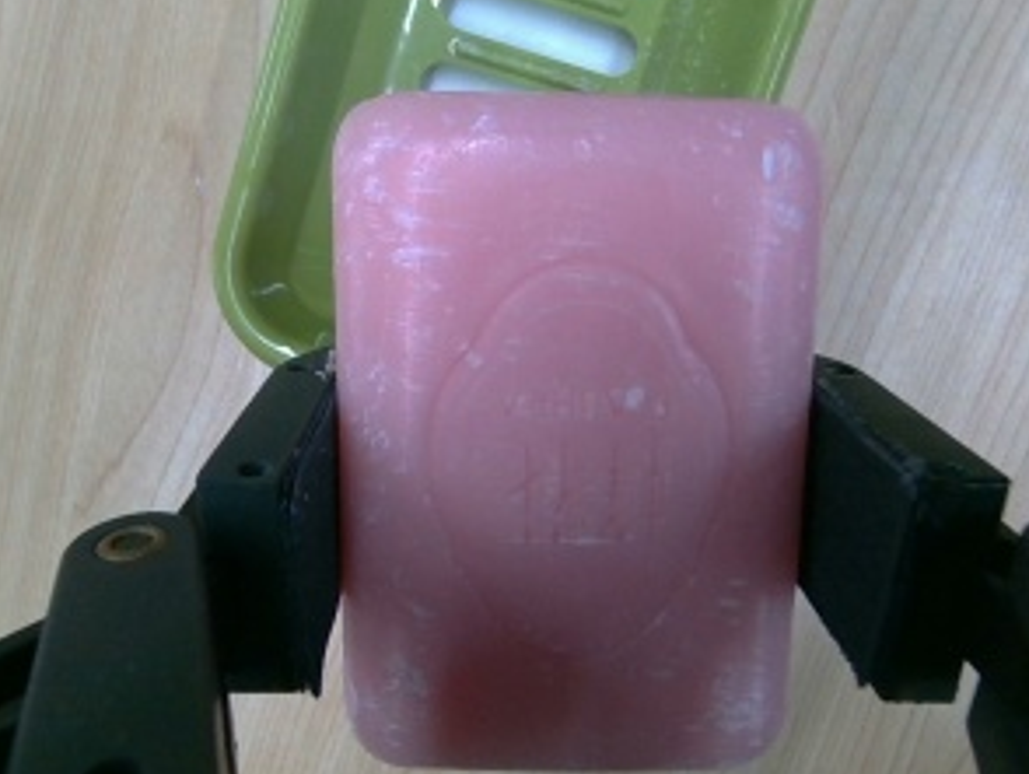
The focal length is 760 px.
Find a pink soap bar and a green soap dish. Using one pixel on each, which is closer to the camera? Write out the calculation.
Pink soap bar: at (579, 229), depth ≈ 7.4 cm
Green soap dish: at (383, 33), depth ≈ 15.8 cm
Depths: 7.4 < 15.8
Answer: pink soap bar
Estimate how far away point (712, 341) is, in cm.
7.5
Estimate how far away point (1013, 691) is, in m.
0.064
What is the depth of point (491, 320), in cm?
7.5
